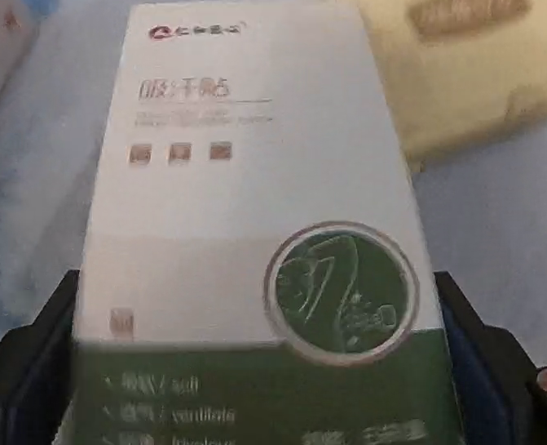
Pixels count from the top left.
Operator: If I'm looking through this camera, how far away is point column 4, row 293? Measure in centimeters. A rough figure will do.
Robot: approx. 17 centimeters
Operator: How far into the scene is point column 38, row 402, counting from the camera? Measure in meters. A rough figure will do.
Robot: approx. 0.08 meters
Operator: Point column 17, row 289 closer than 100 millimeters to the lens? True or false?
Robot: false
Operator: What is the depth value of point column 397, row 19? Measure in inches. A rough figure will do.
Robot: approx. 6 inches
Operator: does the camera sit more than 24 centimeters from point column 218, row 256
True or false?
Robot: false
